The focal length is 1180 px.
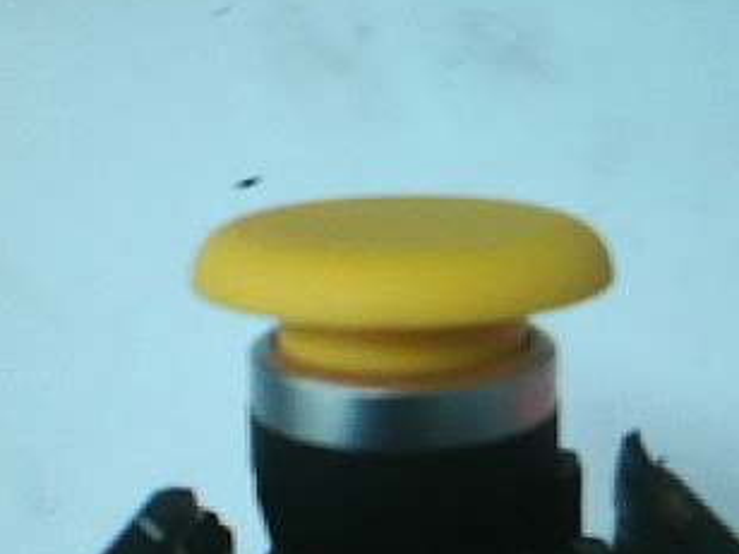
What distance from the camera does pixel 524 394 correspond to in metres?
0.102

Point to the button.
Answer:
[406, 423]

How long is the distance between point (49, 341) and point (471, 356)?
287 mm

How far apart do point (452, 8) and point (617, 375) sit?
12.3 cm

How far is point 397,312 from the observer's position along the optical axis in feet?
0.319

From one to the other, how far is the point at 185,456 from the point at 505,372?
259mm

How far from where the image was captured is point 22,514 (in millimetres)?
358

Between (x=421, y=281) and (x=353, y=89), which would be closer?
(x=421, y=281)

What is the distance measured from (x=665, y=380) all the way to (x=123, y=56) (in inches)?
7.89

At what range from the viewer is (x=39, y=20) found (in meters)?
0.398

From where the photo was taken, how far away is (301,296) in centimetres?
9.9

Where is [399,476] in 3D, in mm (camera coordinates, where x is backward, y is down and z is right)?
(-100, 17, 3)

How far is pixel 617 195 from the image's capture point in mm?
335

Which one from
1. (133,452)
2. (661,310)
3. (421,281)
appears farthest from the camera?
(133,452)

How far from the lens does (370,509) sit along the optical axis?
10.1 centimetres

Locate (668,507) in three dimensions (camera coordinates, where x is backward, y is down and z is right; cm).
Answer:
(-10.6, 2.1, 2.7)

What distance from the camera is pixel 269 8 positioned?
37.6 cm

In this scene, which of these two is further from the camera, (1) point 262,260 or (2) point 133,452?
(2) point 133,452
